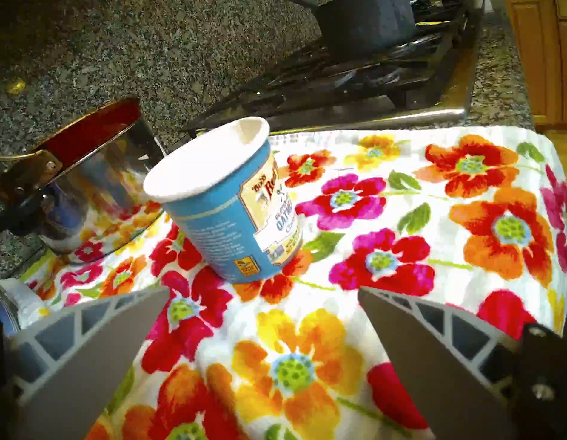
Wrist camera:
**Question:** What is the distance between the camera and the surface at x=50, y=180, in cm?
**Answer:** Roughly 23.5 centimeters.

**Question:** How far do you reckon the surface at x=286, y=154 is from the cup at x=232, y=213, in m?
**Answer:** My estimate is 0.185 meters.

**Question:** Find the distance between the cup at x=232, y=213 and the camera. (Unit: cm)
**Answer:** That's 15.5 centimeters.

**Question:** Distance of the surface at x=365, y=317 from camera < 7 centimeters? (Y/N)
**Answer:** N.

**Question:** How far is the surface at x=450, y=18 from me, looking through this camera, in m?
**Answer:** Approximately 0.522 meters.

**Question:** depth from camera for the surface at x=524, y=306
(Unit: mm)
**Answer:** I'd estimate 116 millimeters.

